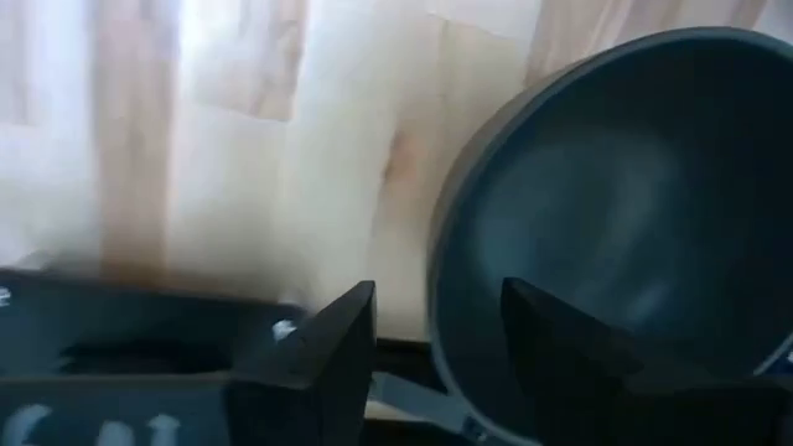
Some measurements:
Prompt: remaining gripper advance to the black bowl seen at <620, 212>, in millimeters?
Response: 92 mm

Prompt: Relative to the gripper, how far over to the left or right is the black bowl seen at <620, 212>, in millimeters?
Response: right: 98 mm

